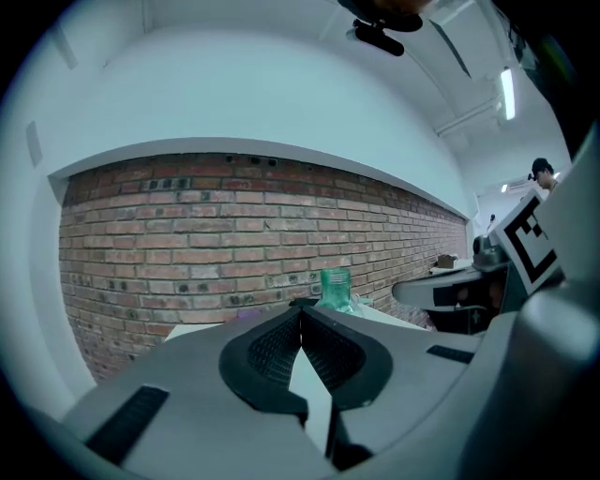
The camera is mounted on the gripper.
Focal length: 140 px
**For the spot at pixel (x=328, y=174) and the spot at pixel (x=198, y=325), which is farther from the camera?**
spot at pixel (x=328, y=174)

**what is distance of the spot at pixel (x=326, y=187) to the camera
[centimetres] Leave out the unit.**
68.1

**Quick one: depth of the brick wall at (x=187, y=234)? [centimetres] Leave out the unit.**
44.8

